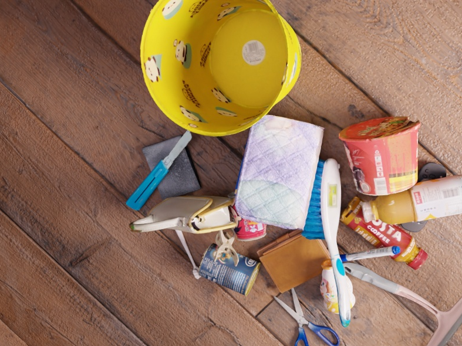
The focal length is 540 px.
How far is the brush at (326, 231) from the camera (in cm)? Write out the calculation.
Edge pixels: (330, 159), (344, 326)
Physical span across the view ≈ 31.4 cm
Span in the image = √((344 − 330)² + (326 − 159)²) = 168 px
Distance = focal length × physical span ÷ span in the image = 540 × 31.4 ÷ 168 = 100.9 cm
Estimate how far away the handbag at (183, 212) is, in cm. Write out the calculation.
Edge pixels: (130, 223), (237, 223)
Physical span across the view ≈ 20.5 cm
Span in the image = 237 − 130 = 107 px
Distance = focal length × physical span ÷ span in the image = 540 × 20.5 ÷ 107 = 103.5 cm
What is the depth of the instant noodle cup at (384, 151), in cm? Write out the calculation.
Edge pixels: (339, 137), (418, 137)
Physical span across the view ≈ 13.9 cm
Span in the image = 418 − 339 = 79 px
Distance = focal length × physical span ÷ span in the image = 540 × 13.9 ÷ 79 = 95.0 cm
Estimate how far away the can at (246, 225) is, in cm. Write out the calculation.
Edge pixels: (234, 191), (243, 241)
Physical span across the view ≈ 10.1 cm
Span in the image = √((243 − 234)² + (241 − 191)²) = 51 px
Distance = focal length × physical span ÷ span in the image = 540 × 10.1 ÷ 51 = 106.9 cm
